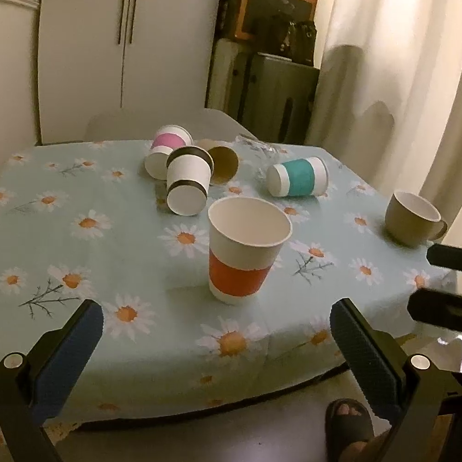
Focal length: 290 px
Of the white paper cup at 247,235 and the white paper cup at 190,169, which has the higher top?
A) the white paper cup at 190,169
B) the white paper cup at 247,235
B
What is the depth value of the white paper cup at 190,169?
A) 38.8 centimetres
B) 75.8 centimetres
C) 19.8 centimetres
A
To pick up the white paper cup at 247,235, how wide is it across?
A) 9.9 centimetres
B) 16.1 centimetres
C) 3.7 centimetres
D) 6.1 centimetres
D
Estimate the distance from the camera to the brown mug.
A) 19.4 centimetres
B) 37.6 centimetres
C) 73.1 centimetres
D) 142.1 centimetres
B
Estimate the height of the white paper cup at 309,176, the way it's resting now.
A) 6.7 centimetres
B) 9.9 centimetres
A
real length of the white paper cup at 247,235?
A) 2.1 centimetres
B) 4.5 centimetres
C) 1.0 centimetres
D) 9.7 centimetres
D
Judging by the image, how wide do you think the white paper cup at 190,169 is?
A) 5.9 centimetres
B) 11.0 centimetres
A
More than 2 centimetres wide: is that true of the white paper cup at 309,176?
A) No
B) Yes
B
